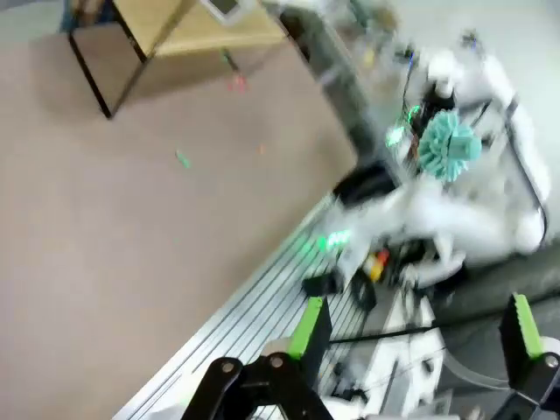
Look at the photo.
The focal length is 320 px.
The estimated distance from the surface at x=71, y=384 to the surface at x=229, y=263 is 372 mm.
The estimated distance from the surface at x=108, y=73 to the surface at x=68, y=240 is 338 mm.
The estimated distance from the surface at x=67, y=400 to the surface at x=252, y=103 is 780 mm.
